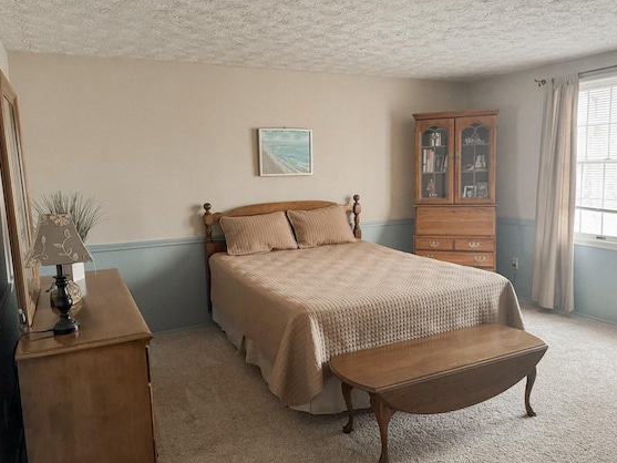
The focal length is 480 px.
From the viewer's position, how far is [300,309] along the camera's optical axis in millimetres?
2561

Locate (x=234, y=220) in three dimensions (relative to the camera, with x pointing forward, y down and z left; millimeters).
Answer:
(4219, -94, 650)

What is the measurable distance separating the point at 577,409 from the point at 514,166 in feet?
9.15

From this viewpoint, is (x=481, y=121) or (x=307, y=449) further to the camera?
(x=481, y=121)

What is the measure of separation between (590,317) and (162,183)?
393cm

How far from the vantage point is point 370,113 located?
4.90m

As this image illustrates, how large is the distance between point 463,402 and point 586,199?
274 cm

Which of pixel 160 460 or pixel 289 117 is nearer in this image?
pixel 160 460

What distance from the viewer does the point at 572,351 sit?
3487 millimetres

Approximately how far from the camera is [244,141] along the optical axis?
438 centimetres

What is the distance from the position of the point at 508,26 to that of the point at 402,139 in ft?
6.74

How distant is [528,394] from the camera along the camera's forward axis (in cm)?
263

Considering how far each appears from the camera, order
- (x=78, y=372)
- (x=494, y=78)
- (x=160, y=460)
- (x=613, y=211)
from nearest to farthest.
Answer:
(x=78, y=372)
(x=160, y=460)
(x=613, y=211)
(x=494, y=78)

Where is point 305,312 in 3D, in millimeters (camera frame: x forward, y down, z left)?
(2522, 427, 17)

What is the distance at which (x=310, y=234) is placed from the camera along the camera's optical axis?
442cm

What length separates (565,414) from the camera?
2.64 m

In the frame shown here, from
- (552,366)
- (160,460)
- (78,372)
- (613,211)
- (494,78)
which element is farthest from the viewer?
(494,78)

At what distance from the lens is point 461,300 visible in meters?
2.89

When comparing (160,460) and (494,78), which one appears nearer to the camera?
(160,460)

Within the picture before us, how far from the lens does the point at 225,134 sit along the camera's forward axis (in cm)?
429

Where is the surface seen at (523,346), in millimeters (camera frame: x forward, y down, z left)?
(2539, 614, -1151)

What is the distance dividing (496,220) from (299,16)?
3266 millimetres

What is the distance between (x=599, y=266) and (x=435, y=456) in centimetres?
272
